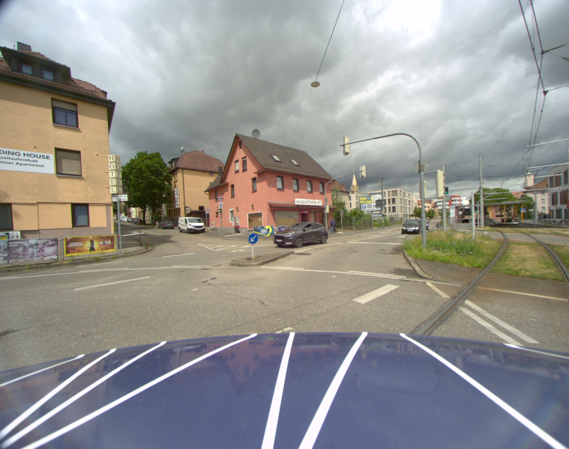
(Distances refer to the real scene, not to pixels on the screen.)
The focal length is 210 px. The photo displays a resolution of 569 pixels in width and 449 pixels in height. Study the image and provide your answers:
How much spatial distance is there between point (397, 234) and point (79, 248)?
27780 mm

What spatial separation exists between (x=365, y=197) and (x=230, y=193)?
98.0 ft

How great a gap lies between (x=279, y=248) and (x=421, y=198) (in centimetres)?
829

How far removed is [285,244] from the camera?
12.5 meters

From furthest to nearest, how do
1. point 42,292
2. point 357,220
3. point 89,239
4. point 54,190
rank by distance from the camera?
point 357,220
point 54,190
point 89,239
point 42,292

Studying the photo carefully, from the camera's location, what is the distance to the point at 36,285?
6549 mm

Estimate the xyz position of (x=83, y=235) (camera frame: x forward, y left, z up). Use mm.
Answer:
(12127, 10865, -586)

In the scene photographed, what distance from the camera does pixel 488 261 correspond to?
8.00 m

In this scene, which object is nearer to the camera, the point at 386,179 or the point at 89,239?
the point at 89,239

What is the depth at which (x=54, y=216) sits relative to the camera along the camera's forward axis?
11437mm

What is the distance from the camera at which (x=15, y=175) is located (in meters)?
10.6

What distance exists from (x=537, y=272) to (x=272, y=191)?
57.3ft

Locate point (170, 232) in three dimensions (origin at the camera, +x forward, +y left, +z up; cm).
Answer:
(2772, 1430, -103)

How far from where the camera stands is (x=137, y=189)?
132 feet

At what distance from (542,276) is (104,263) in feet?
54.0

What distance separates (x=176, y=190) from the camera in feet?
128

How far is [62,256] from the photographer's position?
9.37m

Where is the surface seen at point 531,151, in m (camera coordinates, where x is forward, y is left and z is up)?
(14.62, -17.74, 5.20)

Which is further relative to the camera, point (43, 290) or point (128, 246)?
point (128, 246)

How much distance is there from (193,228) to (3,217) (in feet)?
48.7

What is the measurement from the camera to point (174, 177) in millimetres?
41671

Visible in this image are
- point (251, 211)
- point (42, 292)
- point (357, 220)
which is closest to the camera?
point (42, 292)

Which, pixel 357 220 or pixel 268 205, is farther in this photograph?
pixel 357 220
